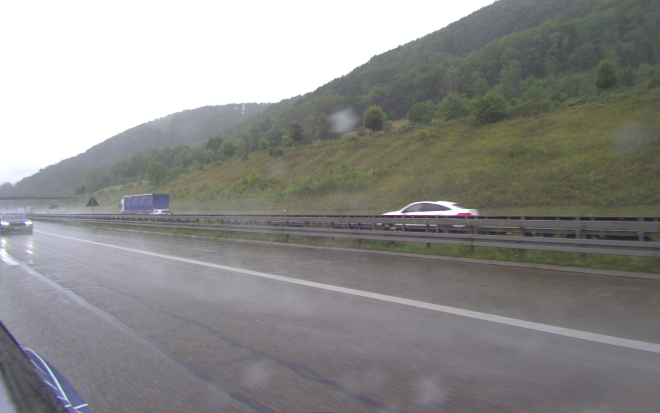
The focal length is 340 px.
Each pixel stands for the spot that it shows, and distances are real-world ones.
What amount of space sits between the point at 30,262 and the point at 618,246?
52.2 ft

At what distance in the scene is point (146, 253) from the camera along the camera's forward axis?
13.1m

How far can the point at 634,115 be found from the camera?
125 ft

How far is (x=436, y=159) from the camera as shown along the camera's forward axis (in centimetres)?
4696

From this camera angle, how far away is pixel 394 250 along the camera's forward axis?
449 inches

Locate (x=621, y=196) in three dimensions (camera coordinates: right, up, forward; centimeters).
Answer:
(2167, 64, 2504)

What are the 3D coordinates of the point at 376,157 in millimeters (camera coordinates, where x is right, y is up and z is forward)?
(8840, 8106, 59185)

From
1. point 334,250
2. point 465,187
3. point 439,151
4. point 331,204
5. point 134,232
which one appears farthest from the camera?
point 439,151

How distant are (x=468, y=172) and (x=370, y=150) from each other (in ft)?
87.0

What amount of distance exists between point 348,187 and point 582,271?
1516 inches

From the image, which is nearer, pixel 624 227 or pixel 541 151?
pixel 624 227

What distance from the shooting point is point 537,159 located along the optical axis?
35.6 m

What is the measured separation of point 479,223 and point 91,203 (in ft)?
128

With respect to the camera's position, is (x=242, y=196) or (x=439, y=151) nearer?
(x=439, y=151)

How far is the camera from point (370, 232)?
11.8m

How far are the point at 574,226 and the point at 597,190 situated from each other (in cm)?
2403

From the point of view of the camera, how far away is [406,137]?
61948mm

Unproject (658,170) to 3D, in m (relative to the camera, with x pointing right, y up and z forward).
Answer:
(25.65, 2.62, 26.38)

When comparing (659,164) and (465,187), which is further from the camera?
(465,187)

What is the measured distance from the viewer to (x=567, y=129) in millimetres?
40416

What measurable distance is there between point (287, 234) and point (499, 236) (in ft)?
27.3

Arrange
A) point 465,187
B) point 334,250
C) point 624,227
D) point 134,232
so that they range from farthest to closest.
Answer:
1. point 465,187
2. point 134,232
3. point 334,250
4. point 624,227

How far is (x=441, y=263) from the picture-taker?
10171 mm
